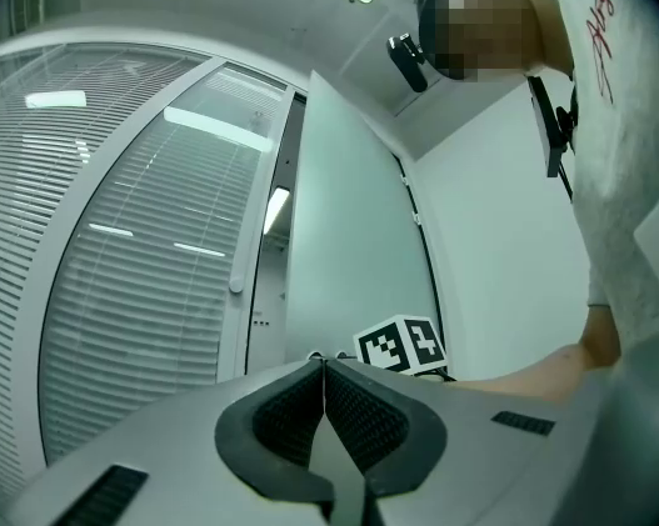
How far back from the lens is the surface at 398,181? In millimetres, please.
1096 mm.
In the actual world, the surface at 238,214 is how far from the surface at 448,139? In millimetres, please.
1614 mm.
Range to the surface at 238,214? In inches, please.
17.8 in.
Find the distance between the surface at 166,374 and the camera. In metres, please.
0.255 m.
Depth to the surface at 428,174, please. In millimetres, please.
1319 mm.
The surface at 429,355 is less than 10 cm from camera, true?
No.
